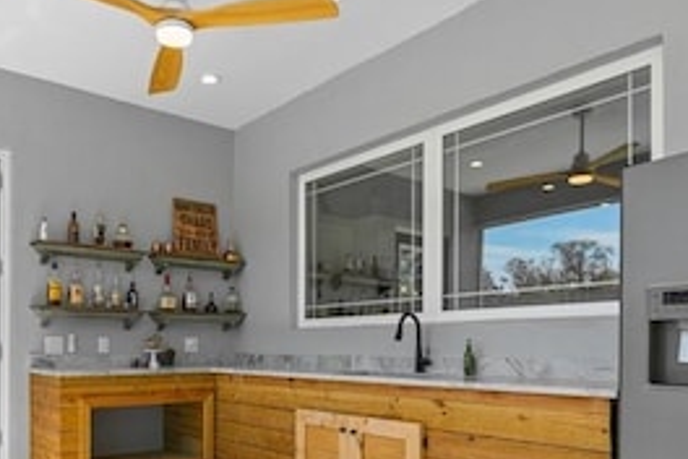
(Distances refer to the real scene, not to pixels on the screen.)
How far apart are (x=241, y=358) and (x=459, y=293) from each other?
7.50 feet

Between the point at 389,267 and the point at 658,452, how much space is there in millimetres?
2364

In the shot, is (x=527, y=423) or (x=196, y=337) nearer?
(x=527, y=423)

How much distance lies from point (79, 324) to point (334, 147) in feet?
7.78

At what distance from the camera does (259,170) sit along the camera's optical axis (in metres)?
5.51

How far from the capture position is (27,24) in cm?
388

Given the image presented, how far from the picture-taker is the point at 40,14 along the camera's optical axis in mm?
3781

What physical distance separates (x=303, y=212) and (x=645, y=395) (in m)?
3.24

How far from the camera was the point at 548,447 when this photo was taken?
2654 millimetres

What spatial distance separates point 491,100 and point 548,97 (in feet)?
1.08

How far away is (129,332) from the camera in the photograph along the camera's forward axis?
15.6ft

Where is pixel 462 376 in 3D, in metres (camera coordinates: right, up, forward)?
(0.66, -0.89, 3.63)

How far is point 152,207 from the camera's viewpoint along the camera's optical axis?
201 inches

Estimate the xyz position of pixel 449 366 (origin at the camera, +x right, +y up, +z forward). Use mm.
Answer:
(618, -872, 3822)

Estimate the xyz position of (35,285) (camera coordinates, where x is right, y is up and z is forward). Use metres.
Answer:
(-2.30, -0.42, 4.27)

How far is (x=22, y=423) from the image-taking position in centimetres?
399

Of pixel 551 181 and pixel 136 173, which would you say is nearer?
pixel 551 181

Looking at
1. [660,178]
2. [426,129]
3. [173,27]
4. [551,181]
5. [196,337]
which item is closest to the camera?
[660,178]

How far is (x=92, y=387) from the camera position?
378cm

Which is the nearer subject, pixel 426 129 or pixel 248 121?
pixel 426 129

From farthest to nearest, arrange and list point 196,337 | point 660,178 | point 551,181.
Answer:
point 196,337
point 551,181
point 660,178

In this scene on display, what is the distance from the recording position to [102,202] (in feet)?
15.7

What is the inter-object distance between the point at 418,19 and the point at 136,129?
238cm
